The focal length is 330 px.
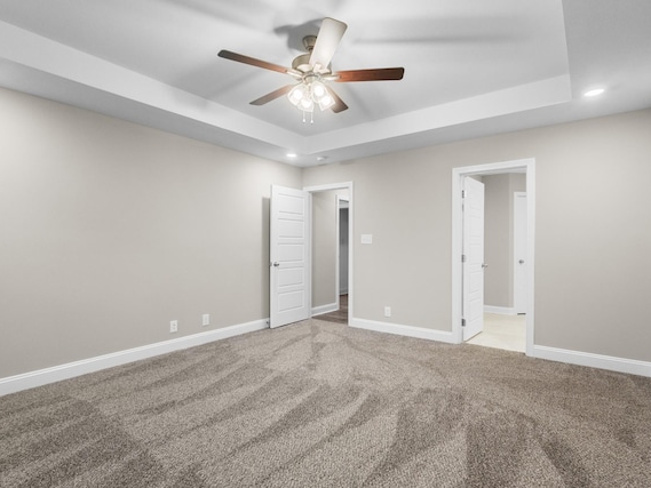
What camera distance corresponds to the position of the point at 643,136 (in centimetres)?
308

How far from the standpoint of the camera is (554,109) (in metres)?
3.10

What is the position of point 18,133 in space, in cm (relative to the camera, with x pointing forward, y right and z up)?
(292, -262, 95)

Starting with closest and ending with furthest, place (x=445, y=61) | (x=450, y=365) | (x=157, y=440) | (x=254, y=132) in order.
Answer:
(x=157, y=440)
(x=445, y=61)
(x=450, y=365)
(x=254, y=132)

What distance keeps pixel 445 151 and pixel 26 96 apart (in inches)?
170

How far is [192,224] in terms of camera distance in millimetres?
4131

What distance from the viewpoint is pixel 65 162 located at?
10.4 feet

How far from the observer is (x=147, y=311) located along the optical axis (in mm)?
3716

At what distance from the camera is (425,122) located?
376 centimetres

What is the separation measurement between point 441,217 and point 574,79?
1988mm

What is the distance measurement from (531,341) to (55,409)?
441 cm

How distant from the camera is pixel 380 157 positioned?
481 centimetres

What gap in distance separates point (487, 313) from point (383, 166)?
134 inches

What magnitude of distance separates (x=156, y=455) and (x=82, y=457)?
416 mm

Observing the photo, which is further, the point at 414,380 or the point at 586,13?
the point at 414,380

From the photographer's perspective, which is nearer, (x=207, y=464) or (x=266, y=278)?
(x=207, y=464)

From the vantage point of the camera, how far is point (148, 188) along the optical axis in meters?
3.73

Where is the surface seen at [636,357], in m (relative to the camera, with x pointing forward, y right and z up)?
(3.10, 2.97, -1.08)

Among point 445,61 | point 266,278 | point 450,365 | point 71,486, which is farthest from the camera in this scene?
point 266,278

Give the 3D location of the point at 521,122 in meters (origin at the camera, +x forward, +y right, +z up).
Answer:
(3.47, 2.07, 1.28)

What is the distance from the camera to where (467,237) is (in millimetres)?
4245

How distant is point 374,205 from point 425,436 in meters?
3.27

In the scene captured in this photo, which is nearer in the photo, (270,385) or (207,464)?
(207,464)
